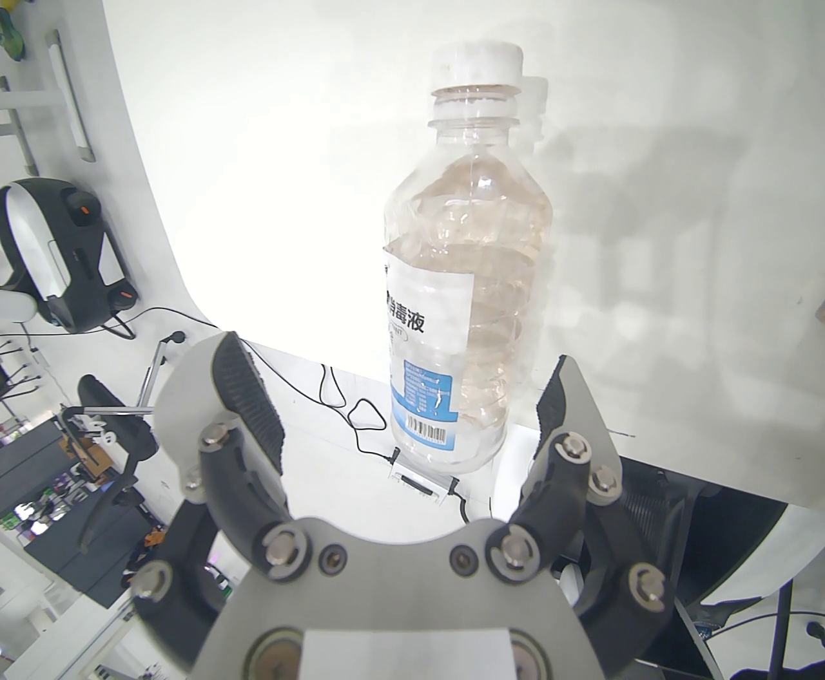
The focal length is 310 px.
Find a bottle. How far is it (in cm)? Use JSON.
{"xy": [465, 225], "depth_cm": 9.6}
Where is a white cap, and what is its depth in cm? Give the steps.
Location: (477, 62)
Endpoints: (432, 68), (522, 62)
Size in pixels = √((522 − 432)² + (68 − 62)²) = 90 px
Real size ≈ 2.5 cm
Depth = focal length × real size ÷ size in pixels = 310 × 2.5 ÷ 90 = 8.6 cm
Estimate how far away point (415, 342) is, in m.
0.118
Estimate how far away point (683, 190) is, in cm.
11.4
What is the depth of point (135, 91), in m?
0.199
